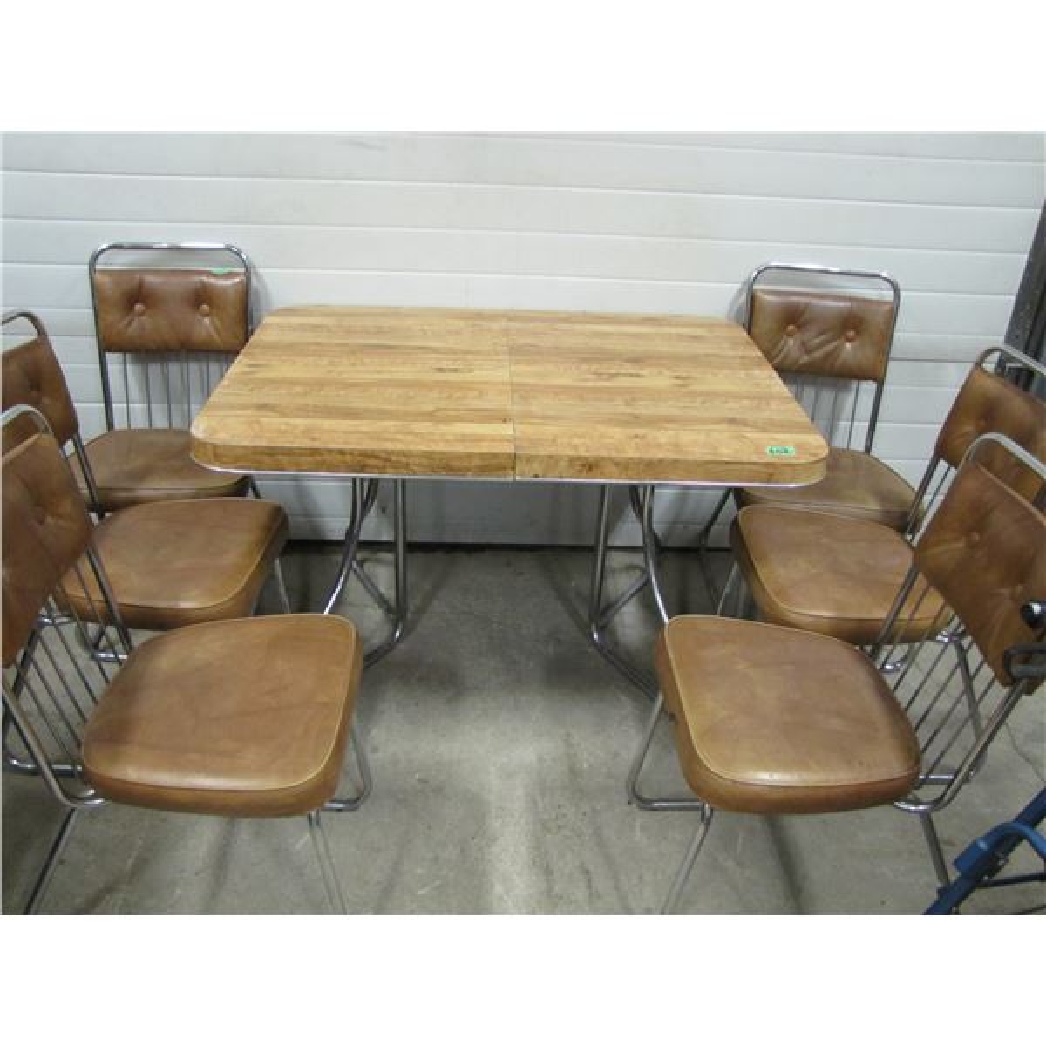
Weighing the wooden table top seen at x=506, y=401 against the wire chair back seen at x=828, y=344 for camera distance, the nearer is the wooden table top.
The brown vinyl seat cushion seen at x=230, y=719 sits one hundred seventy-four centimetres from the camera.
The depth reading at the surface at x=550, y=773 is two hundred twenty-seven centimetres.
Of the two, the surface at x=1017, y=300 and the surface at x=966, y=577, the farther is the surface at x=1017, y=300.
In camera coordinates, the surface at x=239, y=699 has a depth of one hundred seventy-seven centimetres.
